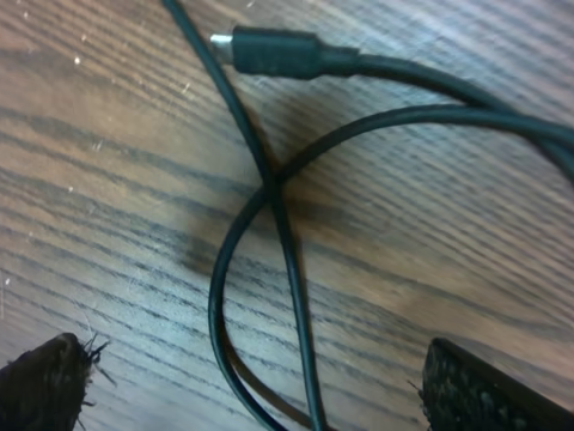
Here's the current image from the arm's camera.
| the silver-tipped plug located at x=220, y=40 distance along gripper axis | 0.053 m |
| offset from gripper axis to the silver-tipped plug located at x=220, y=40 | 0.012 m to the left, 0.070 m up |
